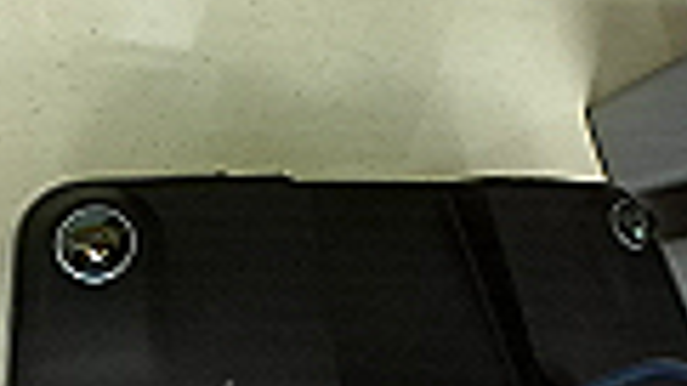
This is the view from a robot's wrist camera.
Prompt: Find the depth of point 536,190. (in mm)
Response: Approximately 552 mm.

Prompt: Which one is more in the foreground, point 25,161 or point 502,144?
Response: Point 25,161.

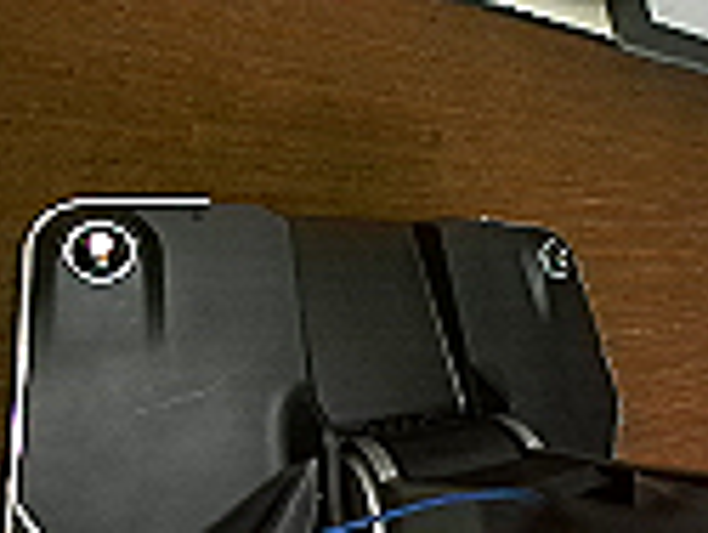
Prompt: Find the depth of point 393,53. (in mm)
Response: Approximately 974 mm.

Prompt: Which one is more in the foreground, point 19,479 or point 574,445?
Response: Point 19,479.

